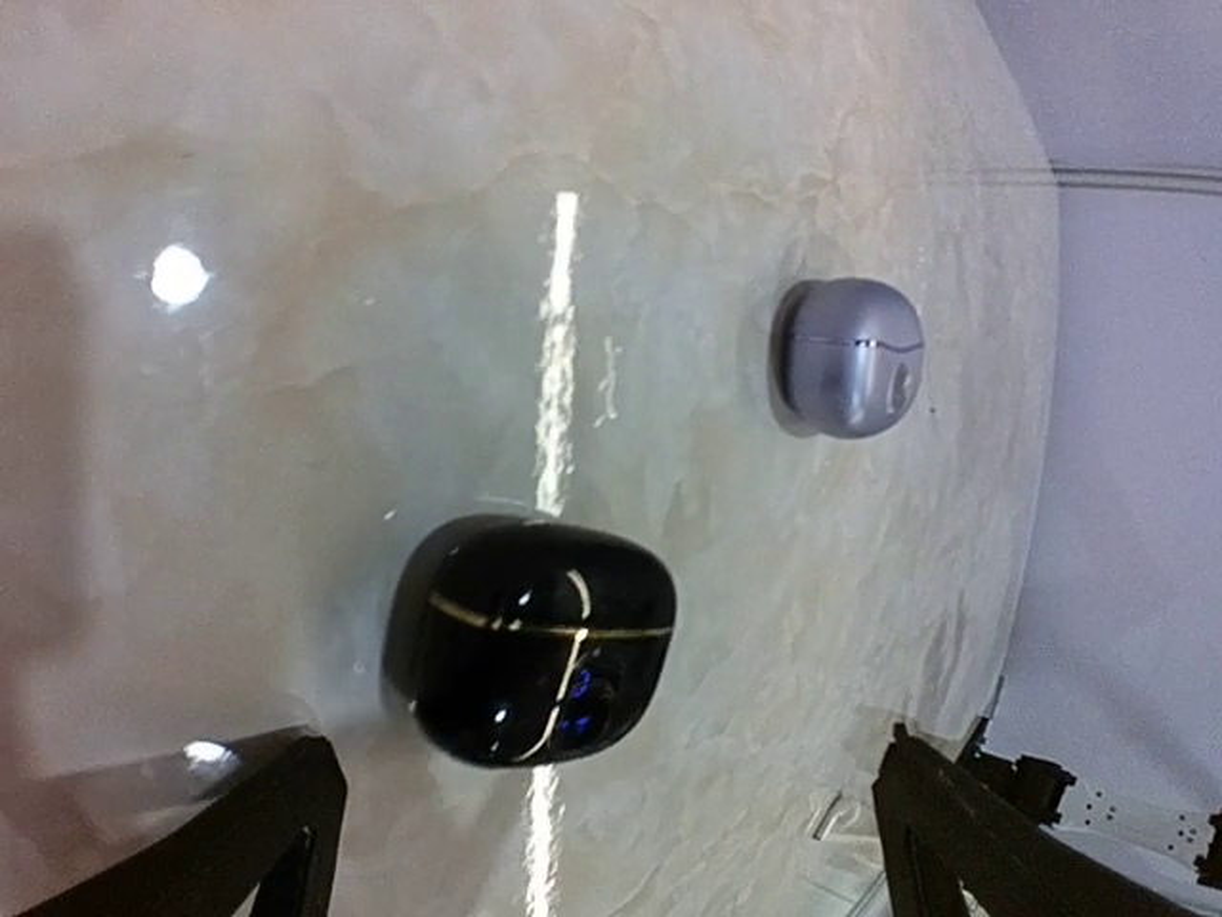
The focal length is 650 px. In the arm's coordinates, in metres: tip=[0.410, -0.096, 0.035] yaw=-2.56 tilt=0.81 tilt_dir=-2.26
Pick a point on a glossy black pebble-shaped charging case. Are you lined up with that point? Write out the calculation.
Glossy black pebble-shaped charging case: pixel (548, 616)
Where the gripper would land if it went straight down: (545, 745)
Gap right in the picture ≈ 0.002 m
Gap up in the picture ≈ 0.025 m
Picture right, in the arm's axes = (cos(yaw), sin(yaw)) = (cos(-2.56), sin(-2.56)) = (-0.836, -0.549)
Picture up, in the arm's axes = (-sin(yaw), cos(yaw)) = (0.549, -0.836)
Move = gap right · picture right + gap up · picture up = 0.002 · (-0.836, -0.549) + 0.025 · (0.549, -0.836) = (0.012, -0.022) m
New position = tip + move = (0.410, -0.096) + (0.012, -0.022) = (0.422, -0.118) m
Length of the move = √(0.012² + (-0.022)²) = 0.025 m
Lined up (within 0.02 m)? 0.025 ≥ 0.02, so no
